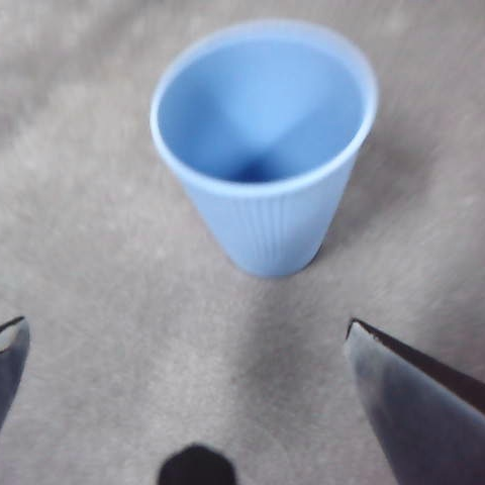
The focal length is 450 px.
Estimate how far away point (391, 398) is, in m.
0.11
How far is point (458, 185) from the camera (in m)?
0.25
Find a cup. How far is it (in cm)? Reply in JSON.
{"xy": [264, 141], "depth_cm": 22.6}
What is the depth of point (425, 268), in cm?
23.3
